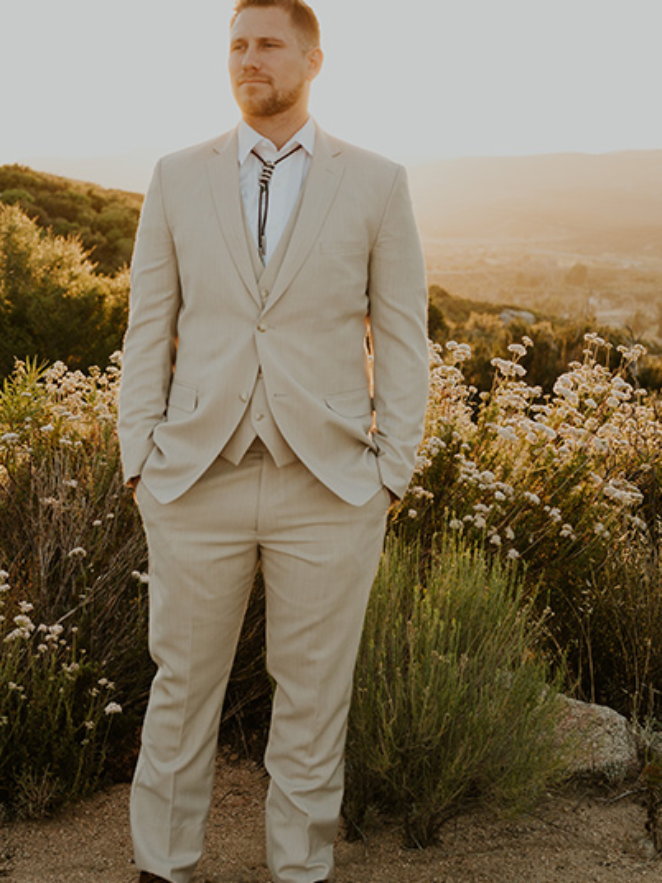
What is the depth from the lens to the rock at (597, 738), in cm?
354.9
